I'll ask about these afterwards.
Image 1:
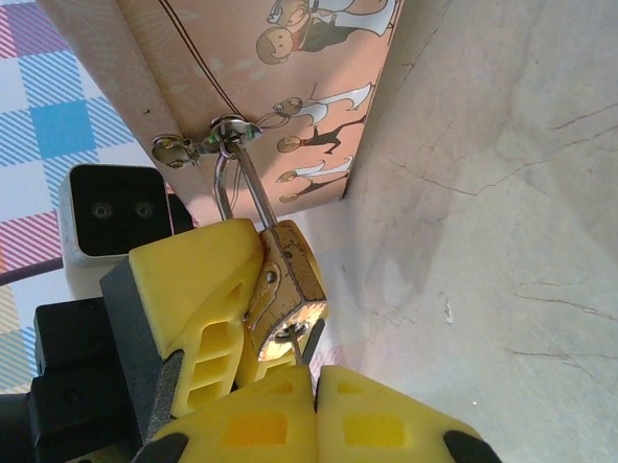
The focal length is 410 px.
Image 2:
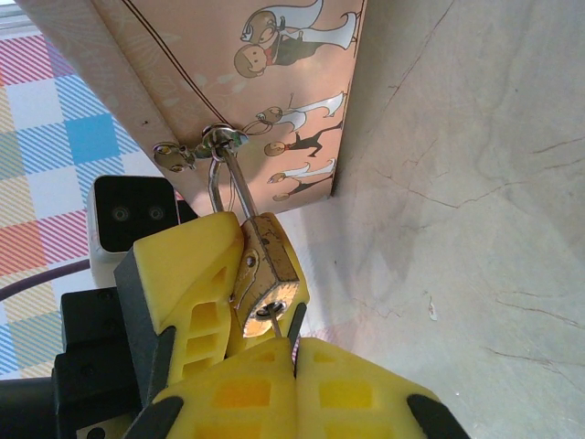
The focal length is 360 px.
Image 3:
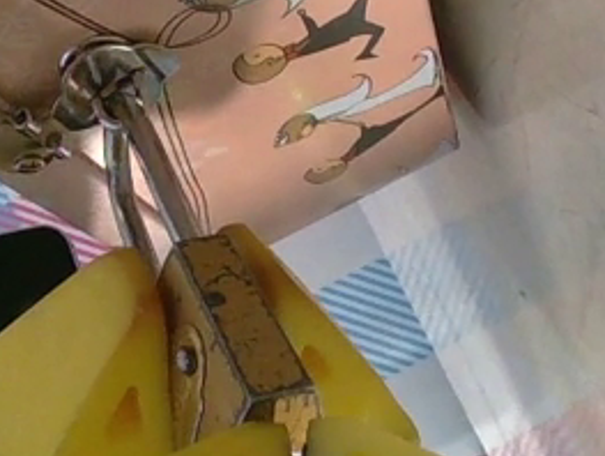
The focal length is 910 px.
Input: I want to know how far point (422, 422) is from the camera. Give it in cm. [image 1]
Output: around 6.6 cm
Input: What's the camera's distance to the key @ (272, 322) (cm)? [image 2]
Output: around 11.3 cm
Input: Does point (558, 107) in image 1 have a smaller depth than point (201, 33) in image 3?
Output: yep
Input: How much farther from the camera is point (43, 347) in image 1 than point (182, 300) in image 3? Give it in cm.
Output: 3.1 cm
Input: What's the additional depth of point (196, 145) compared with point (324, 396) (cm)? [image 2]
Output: around 6.9 cm
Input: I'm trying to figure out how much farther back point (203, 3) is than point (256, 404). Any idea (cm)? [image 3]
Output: around 5.7 cm
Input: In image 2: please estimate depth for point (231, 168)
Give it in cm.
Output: around 13.1 cm
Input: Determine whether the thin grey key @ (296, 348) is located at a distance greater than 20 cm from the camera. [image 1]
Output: nope
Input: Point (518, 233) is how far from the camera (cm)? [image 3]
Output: around 25.8 cm
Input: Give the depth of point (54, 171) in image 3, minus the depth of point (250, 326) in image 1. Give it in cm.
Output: 5.2 cm
